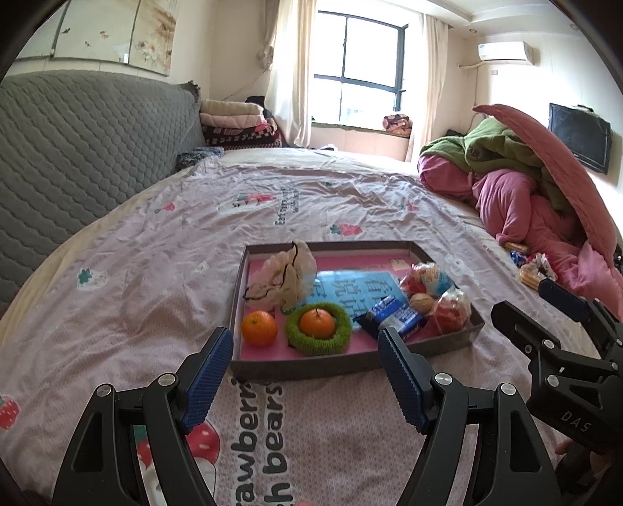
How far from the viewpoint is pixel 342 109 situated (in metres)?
2.908

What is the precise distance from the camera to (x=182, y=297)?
293 mm

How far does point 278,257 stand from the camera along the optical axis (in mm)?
327

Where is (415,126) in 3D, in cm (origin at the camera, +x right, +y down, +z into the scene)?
(136.3, -178.2, 244.7)

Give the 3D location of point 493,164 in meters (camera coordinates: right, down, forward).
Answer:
(0.689, -0.380, 0.632)

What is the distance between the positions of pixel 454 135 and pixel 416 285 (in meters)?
3.293

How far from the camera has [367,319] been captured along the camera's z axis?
264 millimetres

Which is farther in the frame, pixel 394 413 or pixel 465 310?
pixel 465 310

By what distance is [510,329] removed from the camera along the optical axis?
0.103 meters

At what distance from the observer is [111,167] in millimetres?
587

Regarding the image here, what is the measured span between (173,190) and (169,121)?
2.387 feet

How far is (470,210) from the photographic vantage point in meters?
0.760

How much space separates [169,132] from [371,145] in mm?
2392

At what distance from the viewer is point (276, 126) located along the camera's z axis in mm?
2058

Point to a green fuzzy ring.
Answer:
[311,346]

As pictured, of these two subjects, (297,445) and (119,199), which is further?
(119,199)

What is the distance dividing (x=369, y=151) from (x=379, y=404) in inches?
119.45

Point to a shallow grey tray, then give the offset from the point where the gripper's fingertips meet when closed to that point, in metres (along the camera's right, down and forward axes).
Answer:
[351, 368], offset (0.043, 0.066, 0.092)

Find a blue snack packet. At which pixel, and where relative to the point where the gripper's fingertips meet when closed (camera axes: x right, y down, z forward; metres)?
(393,315), offset (0.098, 0.021, 0.131)

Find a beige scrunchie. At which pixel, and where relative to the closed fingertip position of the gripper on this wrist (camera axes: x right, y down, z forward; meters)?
[284,278], offset (-0.029, -0.021, 0.161)

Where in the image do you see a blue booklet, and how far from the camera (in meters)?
(358, 290), 0.340 meters
